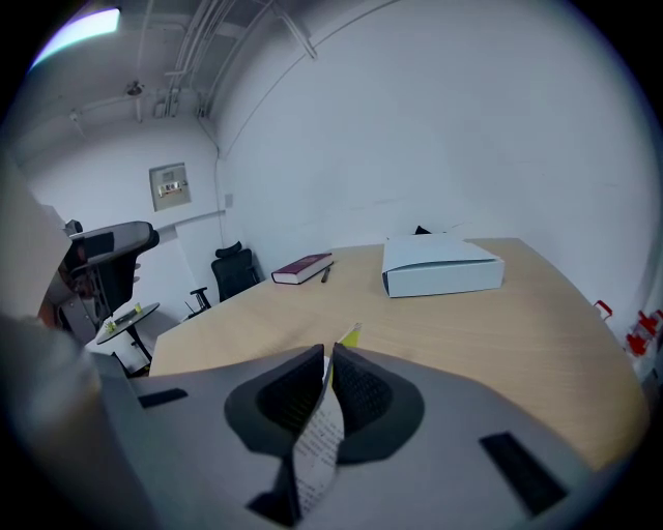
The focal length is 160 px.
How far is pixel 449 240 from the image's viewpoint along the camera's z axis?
381 mm

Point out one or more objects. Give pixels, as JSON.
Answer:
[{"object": "printed page", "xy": [316, 446]}]

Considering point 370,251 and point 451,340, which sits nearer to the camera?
point 451,340

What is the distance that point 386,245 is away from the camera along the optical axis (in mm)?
495

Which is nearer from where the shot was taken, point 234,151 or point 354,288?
point 354,288

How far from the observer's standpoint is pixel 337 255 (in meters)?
0.81

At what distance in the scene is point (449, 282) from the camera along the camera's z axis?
25.6cm

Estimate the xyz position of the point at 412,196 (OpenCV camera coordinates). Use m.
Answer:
(0.373, -0.324, 0.618)

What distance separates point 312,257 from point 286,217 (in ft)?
2.21

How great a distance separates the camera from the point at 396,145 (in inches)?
22.08

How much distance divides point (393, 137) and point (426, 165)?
197 millimetres

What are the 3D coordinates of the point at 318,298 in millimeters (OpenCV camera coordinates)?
(-28, 79, 398)

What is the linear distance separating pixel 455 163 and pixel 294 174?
3.071ft

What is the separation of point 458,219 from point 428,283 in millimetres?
499

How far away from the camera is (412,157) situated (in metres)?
0.55

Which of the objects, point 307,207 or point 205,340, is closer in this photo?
point 205,340

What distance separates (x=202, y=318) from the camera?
0.44 m

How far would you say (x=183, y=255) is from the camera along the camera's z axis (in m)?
1.46
